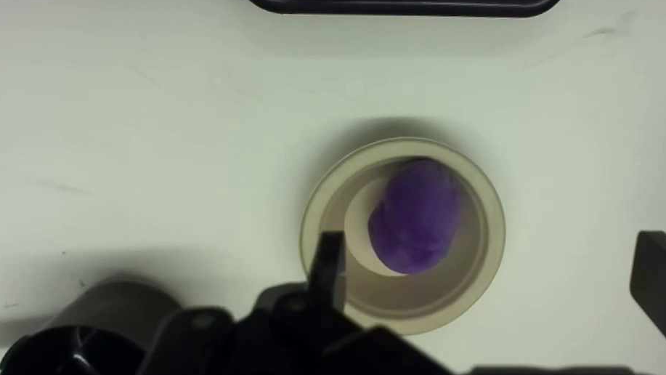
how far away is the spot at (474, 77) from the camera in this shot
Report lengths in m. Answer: I'd estimate 0.41 meters.
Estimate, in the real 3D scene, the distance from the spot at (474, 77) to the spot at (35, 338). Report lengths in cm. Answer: roughly 36 centimeters
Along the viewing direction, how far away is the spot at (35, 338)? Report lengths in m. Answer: The camera is 0.39 meters from the spot at (35, 338).
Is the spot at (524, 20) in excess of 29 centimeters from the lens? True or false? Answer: True.
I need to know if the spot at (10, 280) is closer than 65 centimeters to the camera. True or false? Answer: True.
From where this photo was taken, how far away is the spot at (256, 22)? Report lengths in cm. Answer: 39 centimeters, roughly.
